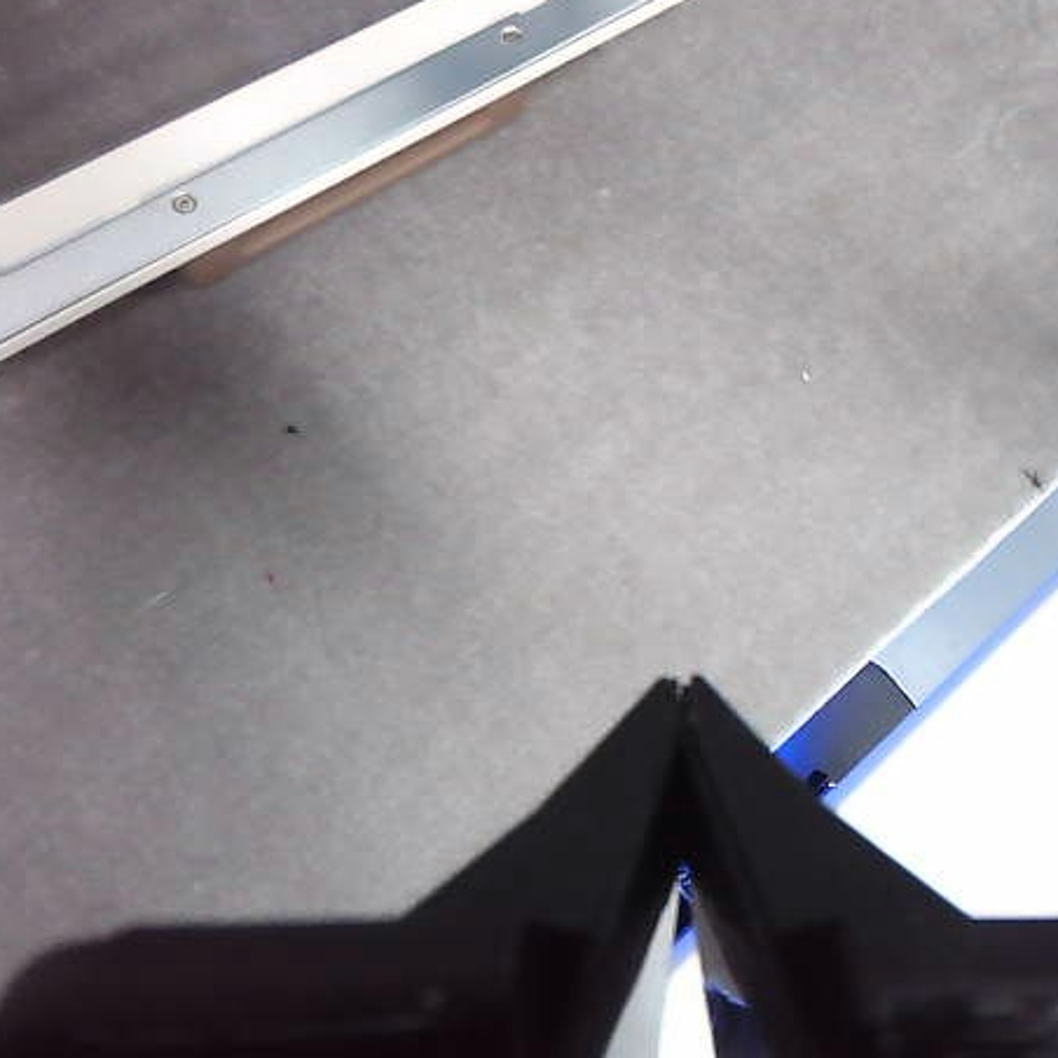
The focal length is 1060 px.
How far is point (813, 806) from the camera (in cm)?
9.6
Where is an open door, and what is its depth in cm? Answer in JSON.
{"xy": [265, 132], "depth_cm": 32.8}
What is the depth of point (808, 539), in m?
0.387
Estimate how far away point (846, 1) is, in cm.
45.6
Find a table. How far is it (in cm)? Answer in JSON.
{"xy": [616, 450], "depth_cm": 37.8}
